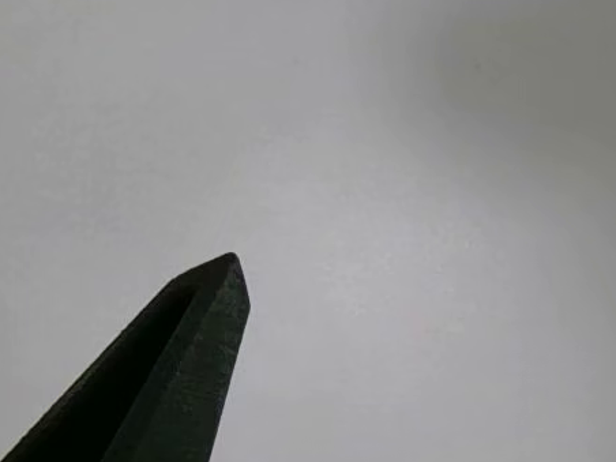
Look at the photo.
How distant is the surface at (494, 67) from the surface at (543, 23)? Answer in m. Digits only.
0.018

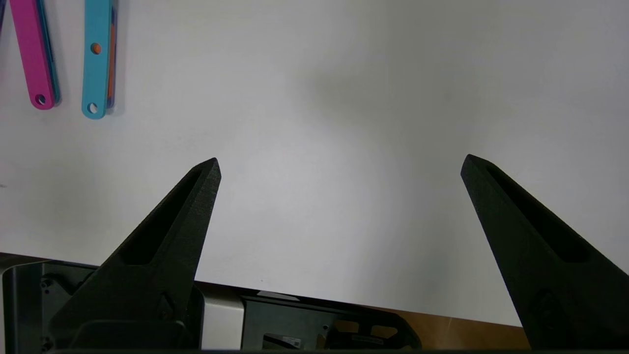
How distant is the surface at (252, 239) from the surface at (189, 265)? Answer in m. Digits only.
0.222

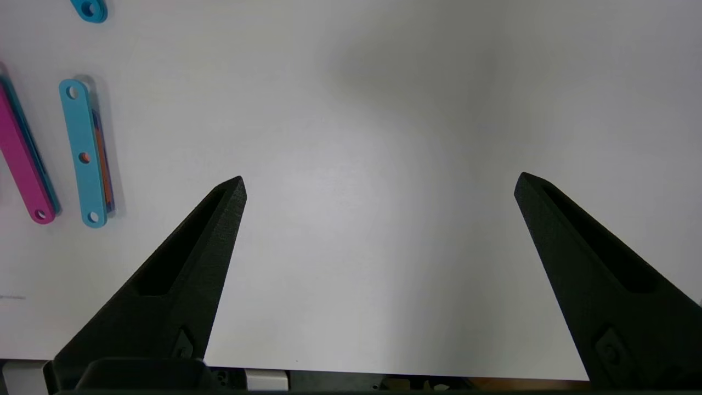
How distant is the surface at (537, 215) from the surface at (616, 134)? Answer in m. Digits only.
0.216

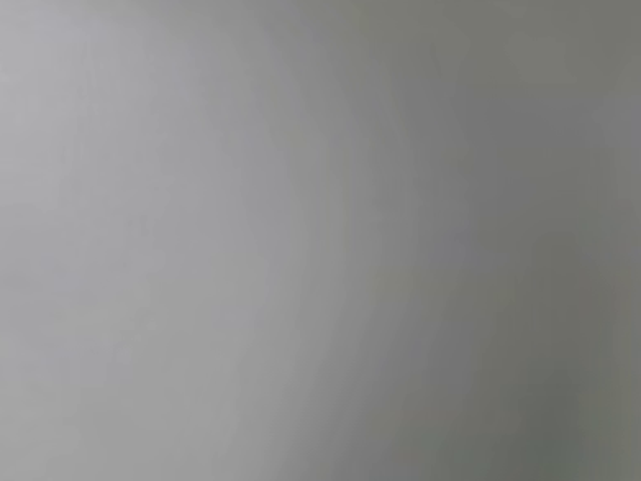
How distant is the surface at (190, 58) from the surface at (468, 343)? Answer in m. Digits only.
0.112

